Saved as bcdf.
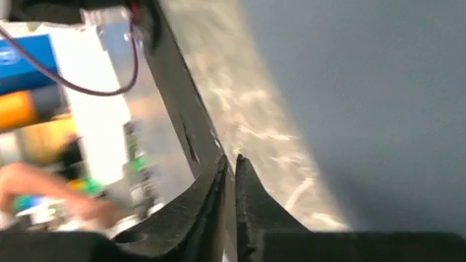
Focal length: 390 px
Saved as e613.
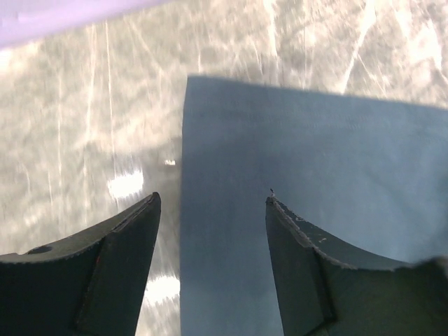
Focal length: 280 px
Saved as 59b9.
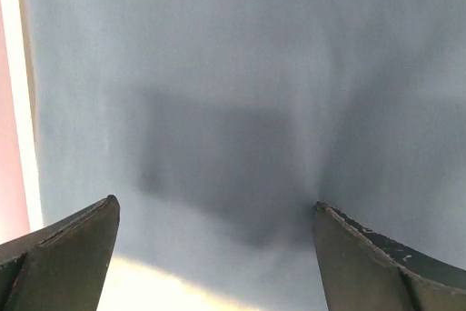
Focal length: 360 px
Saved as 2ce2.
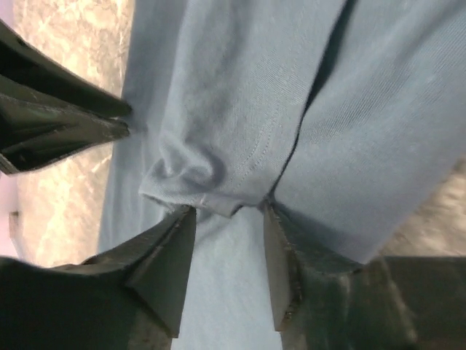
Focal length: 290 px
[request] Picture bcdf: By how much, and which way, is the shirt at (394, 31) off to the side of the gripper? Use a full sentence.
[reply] Compared with the fingertips, the shirt at (394, 31) sits off to the side by 5.9 cm right.
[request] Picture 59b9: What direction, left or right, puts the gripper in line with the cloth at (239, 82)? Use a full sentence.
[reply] Relative to the gripper, the cloth at (239, 82) is on the right.
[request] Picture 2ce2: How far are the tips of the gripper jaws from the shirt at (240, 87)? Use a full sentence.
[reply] The shirt at (240, 87) is located 6.3 cm from the end effector's fingertips.
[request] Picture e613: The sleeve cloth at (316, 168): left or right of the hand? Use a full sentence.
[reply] To reach the sleeve cloth at (316, 168), the hand has to go right.
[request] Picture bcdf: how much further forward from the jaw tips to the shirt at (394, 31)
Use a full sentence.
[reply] Measured along the approach axis, the fingertips are short of the shirt at (394, 31) by 3.2 cm.
